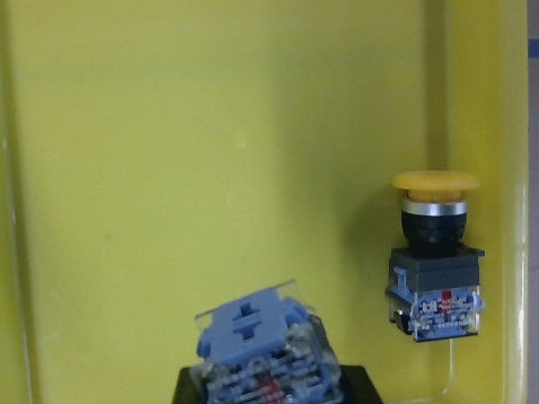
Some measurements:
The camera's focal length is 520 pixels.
### When the yellow tray near (x=183, y=119) is moved to the smooth yellow-capped button, does it go right or left in the photo? Return JSON.
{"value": "right"}

### Which vertical direction in the image is the smooth yellow-capped button from the yellow tray near (x=183, y=119)? Answer up or down. Return JSON.
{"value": "down"}

